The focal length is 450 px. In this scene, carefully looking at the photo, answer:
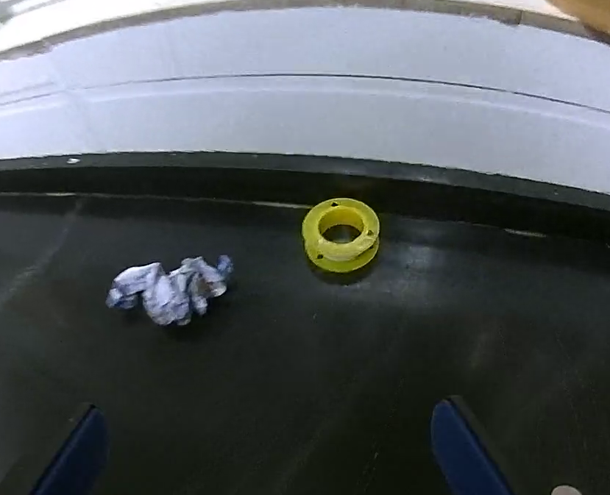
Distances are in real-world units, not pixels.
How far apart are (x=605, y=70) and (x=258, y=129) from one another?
25.3 cm

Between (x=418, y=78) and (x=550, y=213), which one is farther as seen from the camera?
(x=550, y=213)

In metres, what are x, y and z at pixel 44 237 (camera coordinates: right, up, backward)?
(-0.254, 0.014, -0.392)

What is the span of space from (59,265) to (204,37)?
23.8 cm

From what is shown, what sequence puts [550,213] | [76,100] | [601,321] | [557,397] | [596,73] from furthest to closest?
[76,100] > [550,213] > [601,321] > [557,397] > [596,73]

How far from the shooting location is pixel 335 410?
0.268m

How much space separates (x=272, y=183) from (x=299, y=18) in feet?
0.461

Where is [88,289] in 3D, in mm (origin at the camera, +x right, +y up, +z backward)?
(-180, -33, -346)

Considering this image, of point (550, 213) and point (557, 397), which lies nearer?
point (557, 397)

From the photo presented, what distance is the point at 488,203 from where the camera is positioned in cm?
32.2

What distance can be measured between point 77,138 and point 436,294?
1.127 feet

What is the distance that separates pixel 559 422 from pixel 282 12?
31.1 cm

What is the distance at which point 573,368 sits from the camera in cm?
26.3

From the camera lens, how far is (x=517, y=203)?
0.313 meters

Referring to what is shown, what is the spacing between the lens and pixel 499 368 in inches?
10.69

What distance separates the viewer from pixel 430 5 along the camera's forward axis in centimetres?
23.1

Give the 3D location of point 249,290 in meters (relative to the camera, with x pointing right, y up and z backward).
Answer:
(-0.040, -0.031, -0.329)

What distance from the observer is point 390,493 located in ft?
0.763

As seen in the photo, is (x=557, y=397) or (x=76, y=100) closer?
(x=557, y=397)

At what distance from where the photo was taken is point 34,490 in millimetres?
67

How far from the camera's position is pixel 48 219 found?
407 millimetres

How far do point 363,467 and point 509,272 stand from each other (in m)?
0.177

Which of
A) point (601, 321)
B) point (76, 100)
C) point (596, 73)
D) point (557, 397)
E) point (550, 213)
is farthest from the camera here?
point (76, 100)
